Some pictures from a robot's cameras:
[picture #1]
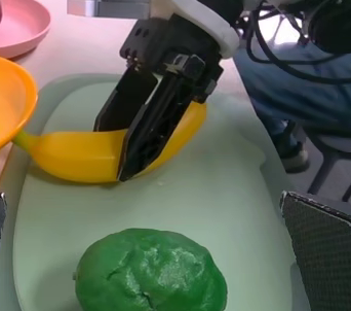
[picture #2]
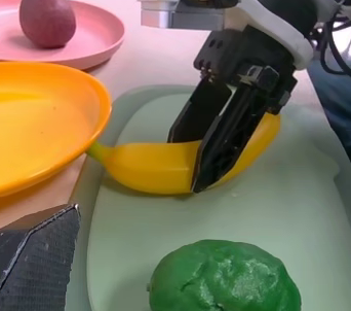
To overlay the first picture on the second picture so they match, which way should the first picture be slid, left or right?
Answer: right
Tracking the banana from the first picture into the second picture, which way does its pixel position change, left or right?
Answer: right
